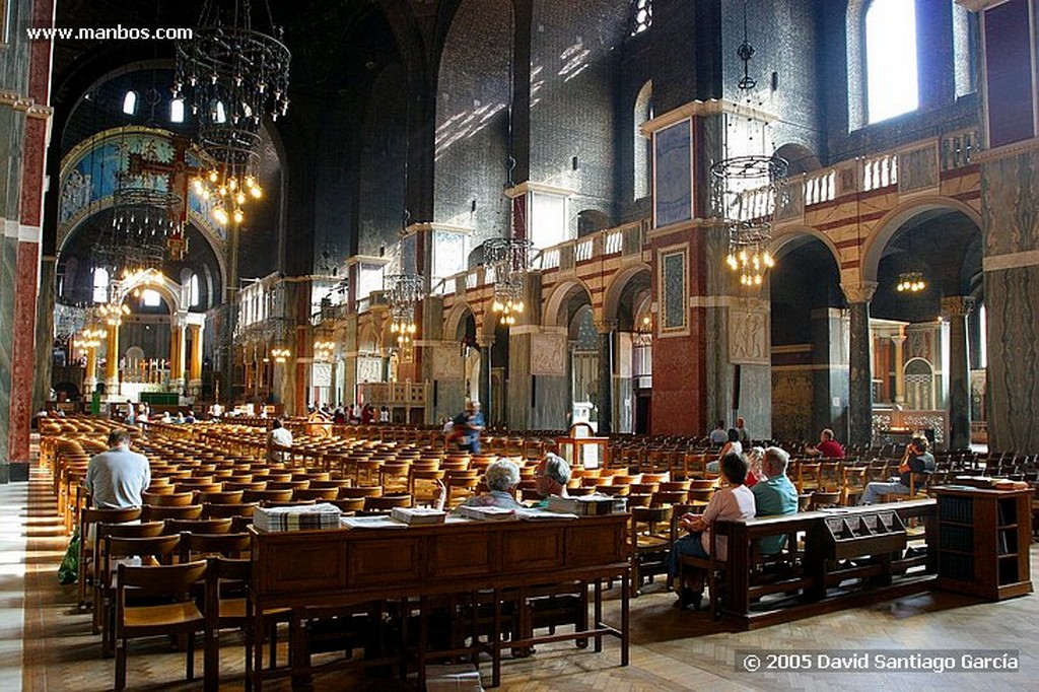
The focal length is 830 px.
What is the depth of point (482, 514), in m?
5.00
